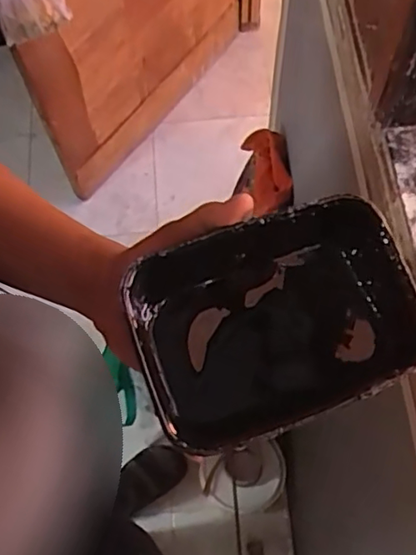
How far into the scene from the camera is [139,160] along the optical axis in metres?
1.89

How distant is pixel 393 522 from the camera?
1.30 meters

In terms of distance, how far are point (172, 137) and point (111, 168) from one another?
25.9 cm

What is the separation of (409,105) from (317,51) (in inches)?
17.86

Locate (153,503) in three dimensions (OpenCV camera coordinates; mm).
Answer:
(-134, 558, 1474)

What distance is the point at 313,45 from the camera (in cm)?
90.4

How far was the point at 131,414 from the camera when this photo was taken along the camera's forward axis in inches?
58.87

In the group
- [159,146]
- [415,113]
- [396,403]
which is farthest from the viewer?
[159,146]

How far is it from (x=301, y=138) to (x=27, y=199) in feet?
2.28

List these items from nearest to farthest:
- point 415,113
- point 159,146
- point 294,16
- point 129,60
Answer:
point 415,113
point 294,16
point 129,60
point 159,146

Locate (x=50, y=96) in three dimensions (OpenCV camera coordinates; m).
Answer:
(-0.372, -0.428, 1.420)

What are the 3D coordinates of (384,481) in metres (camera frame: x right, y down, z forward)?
(0.391, 0.450, 1.314)

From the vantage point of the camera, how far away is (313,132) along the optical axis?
1036 millimetres

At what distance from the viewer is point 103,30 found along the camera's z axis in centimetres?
146.8

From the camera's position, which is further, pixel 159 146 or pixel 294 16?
pixel 159 146

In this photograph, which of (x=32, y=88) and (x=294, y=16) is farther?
(x=32, y=88)

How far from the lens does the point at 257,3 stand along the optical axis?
200.2 cm

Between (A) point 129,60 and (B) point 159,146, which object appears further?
(B) point 159,146

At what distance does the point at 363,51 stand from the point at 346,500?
1085 mm

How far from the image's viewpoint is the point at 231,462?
1.28 metres

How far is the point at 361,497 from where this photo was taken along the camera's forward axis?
134.0 cm

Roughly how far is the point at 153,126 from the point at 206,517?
1.19m

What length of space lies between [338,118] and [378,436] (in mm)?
721
